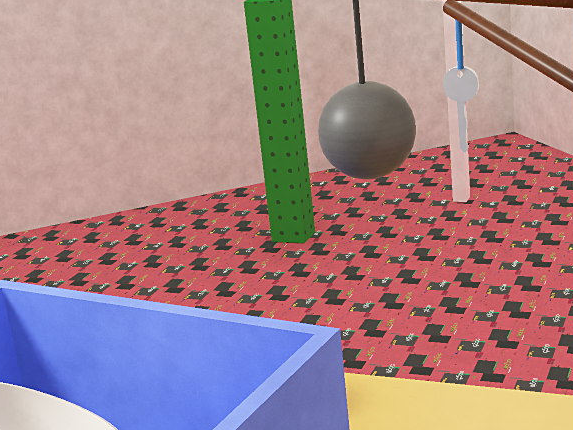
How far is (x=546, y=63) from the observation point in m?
0.566

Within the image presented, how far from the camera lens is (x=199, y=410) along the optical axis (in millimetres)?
743

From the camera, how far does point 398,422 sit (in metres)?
0.971

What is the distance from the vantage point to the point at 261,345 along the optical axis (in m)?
0.693

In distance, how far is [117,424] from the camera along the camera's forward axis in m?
0.791

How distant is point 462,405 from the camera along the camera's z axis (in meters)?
0.988

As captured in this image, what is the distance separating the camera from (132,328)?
0.748 metres

